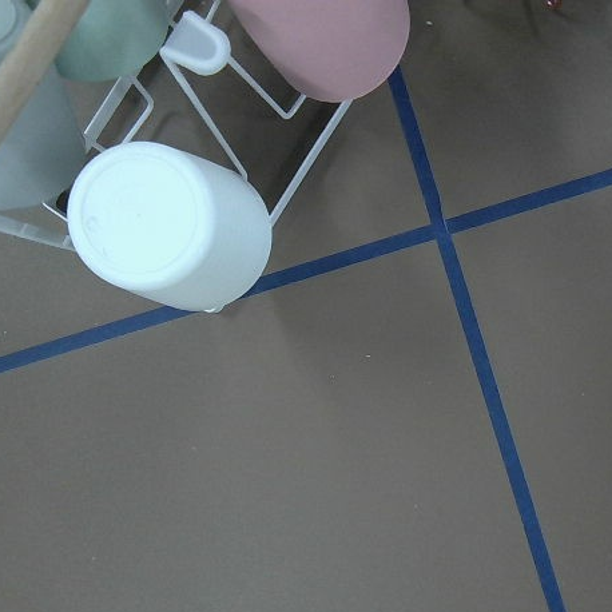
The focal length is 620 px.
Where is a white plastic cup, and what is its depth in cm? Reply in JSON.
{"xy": [170, 226], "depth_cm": 23.6}
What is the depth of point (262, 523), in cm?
39.7
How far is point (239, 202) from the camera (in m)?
0.264
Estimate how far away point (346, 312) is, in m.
0.395
